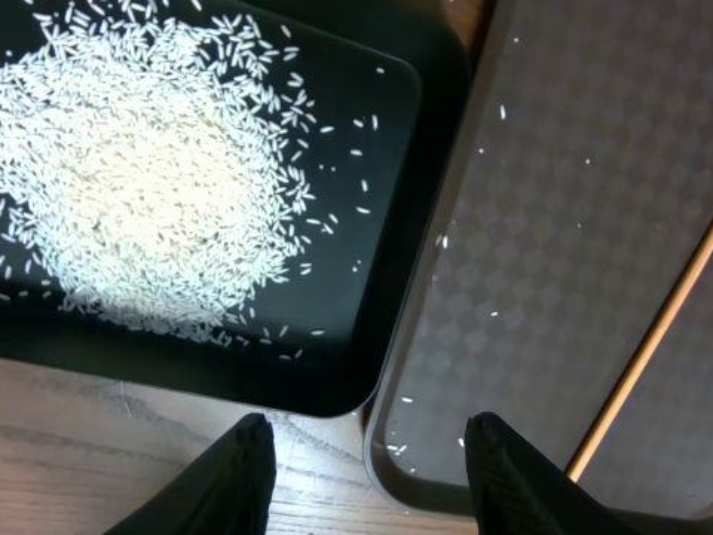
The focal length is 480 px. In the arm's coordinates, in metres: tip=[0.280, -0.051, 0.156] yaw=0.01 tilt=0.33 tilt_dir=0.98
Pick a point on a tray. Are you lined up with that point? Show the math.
Tray: at (645, 88)
Where the gripper would land: (305, 276)
Error right in the picture: about 0.187 m
Error up in the picture: about 0.101 m
Picture right, in the arm's axes = (cos(yaw), sin(yaw)) = (cos(0.01), sin(0.01)) = (1.000, 0.010)
Picture up, in the arm's axes = (-sin(yaw), cos(yaw)) = (-0.010, 1.000)
Move = error right * picture right + error up * picture up = 0.187 * (1.000, 0.010) + 0.101 * (-0.010, 1.000) = (0.186, 0.103) m
Goal = tip + move = (0.280, -0.051) + (0.186, 0.103) = (0.466, 0.052) m
Length of the move = sqrt(0.186^2 + 0.103^2) = 0.213 m
Lined up (within 0.02 m)? 0.213 >= 0.02, so no
